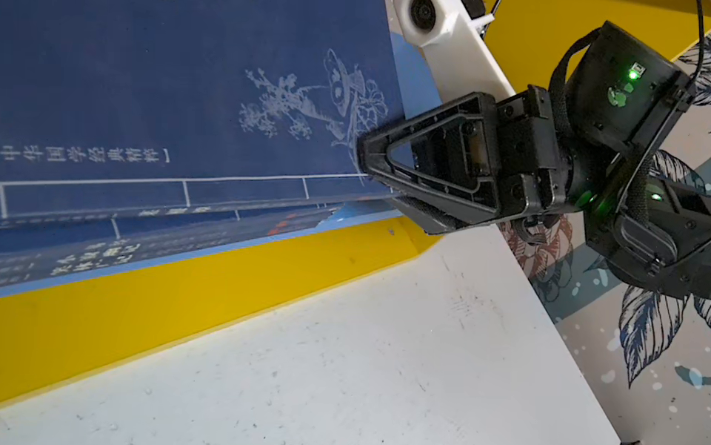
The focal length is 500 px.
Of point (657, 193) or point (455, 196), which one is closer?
point (455, 196)

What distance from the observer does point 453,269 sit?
2.153 feet

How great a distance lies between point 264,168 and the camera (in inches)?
8.48

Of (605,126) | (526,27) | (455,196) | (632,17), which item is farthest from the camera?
(526,27)

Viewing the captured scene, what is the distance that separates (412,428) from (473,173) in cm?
28.5

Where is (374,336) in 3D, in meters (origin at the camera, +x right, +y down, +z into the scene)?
(0.023, 0.103, 0.495)

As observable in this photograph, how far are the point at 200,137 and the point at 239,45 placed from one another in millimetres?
45

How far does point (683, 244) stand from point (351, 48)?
0.240 metres

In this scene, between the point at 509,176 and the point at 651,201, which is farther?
the point at 651,201

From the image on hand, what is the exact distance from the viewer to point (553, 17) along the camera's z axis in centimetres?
47.6

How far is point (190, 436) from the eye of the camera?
1.124ft

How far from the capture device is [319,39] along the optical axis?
9.44 inches

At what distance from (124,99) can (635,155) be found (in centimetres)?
27.9

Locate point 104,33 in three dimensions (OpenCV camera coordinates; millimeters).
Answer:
(-82, -60, 185)

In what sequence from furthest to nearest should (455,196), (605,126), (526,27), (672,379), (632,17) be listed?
(672,379), (526,27), (632,17), (605,126), (455,196)

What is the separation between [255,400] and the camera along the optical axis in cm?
38.2

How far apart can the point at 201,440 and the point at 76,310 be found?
0.106m

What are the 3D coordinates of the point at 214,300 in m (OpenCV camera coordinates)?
(-0.099, 0.053, 0.391)

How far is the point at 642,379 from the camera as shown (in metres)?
0.751

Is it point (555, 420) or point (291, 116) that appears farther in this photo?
point (555, 420)

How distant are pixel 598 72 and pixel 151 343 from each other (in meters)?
0.324

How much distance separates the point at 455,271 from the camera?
2.155ft

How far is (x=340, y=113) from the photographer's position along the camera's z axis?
0.240m
